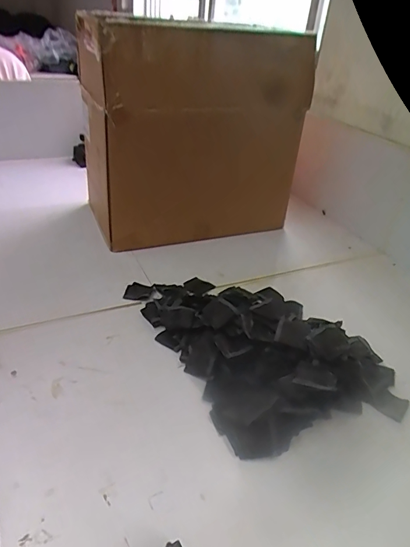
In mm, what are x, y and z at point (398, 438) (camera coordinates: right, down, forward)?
(266, 227, 578)

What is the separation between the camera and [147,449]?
21.00 inches

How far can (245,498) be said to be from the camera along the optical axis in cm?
49.1

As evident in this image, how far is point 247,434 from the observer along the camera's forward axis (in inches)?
21.40

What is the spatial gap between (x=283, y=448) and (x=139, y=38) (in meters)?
0.708

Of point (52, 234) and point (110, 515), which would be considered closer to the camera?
point (110, 515)

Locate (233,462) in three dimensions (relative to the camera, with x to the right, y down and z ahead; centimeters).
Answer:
(3.6, 23.6, 52.6)

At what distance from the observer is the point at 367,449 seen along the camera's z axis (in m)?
0.562

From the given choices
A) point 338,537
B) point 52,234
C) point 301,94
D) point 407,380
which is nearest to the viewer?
point 338,537

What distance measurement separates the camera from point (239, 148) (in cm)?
92.1

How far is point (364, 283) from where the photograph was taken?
0.923m

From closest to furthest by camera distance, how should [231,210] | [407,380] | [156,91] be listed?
[407,380], [156,91], [231,210]

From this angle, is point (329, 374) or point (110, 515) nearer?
point (110, 515)

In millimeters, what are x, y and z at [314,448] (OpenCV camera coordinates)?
(143, 229, 551)

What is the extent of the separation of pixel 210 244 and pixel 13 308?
479mm

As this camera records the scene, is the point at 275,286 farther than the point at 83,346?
Yes

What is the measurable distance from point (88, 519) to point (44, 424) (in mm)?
149

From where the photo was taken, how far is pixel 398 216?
3.194 ft

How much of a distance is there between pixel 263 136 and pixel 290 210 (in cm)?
29.7

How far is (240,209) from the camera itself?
1.020 m

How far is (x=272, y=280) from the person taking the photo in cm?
89.7

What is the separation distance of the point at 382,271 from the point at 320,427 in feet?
1.721

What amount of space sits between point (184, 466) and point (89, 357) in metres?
0.243
